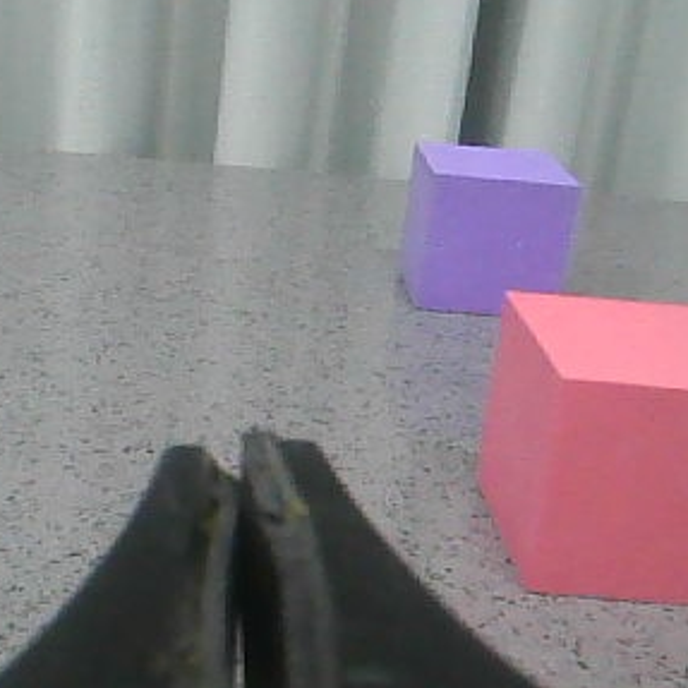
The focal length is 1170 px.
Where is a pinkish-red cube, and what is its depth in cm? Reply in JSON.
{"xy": [641, 427], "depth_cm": 28.8}
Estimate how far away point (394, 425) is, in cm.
38.8
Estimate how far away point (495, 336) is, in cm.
47.5
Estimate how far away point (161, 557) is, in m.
0.094
